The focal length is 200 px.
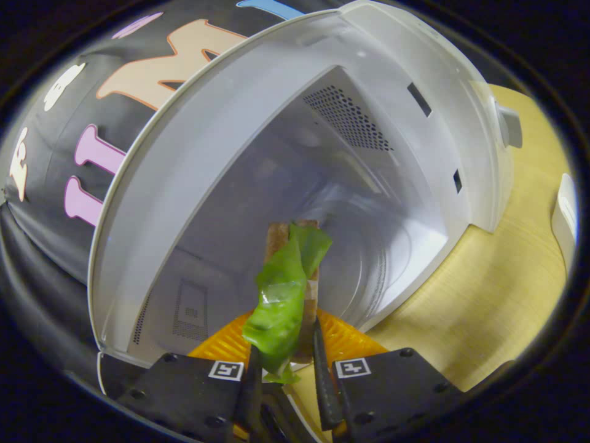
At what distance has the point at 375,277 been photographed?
0.597ft

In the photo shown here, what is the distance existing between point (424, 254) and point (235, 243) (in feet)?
1.051

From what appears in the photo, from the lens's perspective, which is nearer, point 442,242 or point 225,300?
point 442,242

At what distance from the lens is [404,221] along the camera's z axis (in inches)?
7.55

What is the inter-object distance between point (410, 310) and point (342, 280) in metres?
0.091

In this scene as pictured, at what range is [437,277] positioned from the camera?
16.7 cm

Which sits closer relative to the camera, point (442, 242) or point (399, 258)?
point (442, 242)

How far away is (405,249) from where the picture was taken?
6.91 inches

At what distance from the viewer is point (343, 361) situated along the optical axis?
0.196 ft

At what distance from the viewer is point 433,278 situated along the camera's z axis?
0.557ft

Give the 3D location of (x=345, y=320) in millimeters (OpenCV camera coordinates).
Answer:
(54, 116, 177)

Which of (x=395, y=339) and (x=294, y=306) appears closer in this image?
(x=294, y=306)

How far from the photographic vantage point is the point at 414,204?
0.514 feet

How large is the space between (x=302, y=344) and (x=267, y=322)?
0.033m

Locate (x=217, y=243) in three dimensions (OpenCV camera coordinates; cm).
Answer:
(-14.9, 4.9, 35.8)

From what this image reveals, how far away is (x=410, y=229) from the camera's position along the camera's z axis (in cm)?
18.2

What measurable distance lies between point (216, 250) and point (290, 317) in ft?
1.006

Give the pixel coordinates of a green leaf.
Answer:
(286, 295)
